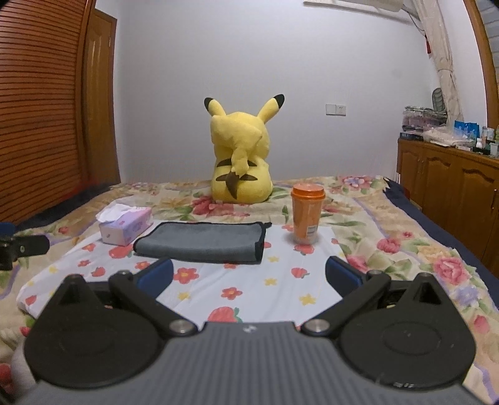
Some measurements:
Query: Measure the width of the orange cup from the image. [inches] Digits only.
Result: 2.5
Query: Can u tell how long the orange cup is
[inches] Digits only.
Result: 5.6
Query: From where this photo was taken, how far away is the tissue box, in inches? Digits only.
Result: 20.1
Query: Need to know the nearer one: the orange cup or the yellow Pikachu plush.
Result: orange cup
